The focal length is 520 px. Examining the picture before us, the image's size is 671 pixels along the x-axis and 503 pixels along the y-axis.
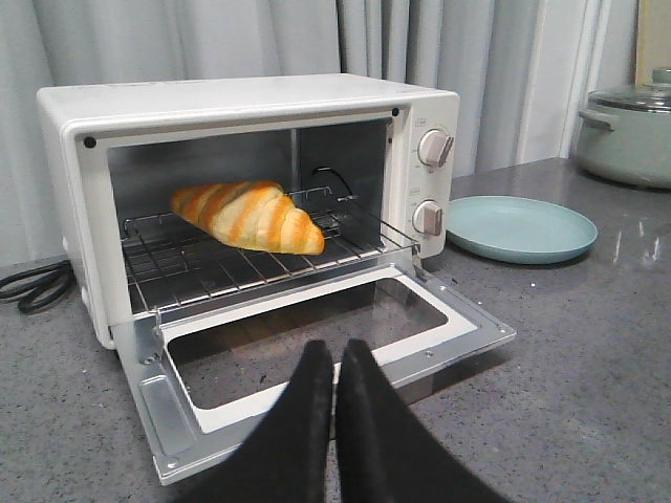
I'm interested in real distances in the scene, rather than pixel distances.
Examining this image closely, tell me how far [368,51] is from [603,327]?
49.4 cm

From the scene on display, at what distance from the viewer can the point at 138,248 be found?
54.2cm

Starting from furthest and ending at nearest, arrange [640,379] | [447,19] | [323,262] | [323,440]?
[447,19]
[323,262]
[640,379]
[323,440]

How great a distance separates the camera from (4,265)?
593 millimetres

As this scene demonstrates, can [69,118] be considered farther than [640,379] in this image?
No

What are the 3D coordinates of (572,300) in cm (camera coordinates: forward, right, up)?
(54.6, 24.8, -7.3)

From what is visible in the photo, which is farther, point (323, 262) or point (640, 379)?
point (323, 262)

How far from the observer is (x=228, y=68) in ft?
2.207

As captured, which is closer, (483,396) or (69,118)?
(69,118)

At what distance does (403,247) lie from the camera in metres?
0.539

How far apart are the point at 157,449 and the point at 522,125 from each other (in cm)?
92.9

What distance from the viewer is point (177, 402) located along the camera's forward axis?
0.342 metres

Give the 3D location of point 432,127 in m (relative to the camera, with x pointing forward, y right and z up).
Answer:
(0.509, 0.095, 0.102)

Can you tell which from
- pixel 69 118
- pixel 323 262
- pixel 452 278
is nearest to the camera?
pixel 69 118

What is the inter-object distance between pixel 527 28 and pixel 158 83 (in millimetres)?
692

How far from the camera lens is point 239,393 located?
1.320 ft

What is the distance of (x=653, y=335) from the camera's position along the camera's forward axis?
488 millimetres

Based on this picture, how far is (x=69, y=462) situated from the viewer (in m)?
0.342

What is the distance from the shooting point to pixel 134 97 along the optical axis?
44.3 cm

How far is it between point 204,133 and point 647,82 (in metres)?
1.052

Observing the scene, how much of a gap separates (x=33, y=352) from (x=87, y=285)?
11.2 centimetres

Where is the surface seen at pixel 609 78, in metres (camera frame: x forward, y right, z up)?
(1.093, 0.573, 0.320)

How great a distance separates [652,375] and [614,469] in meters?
0.125
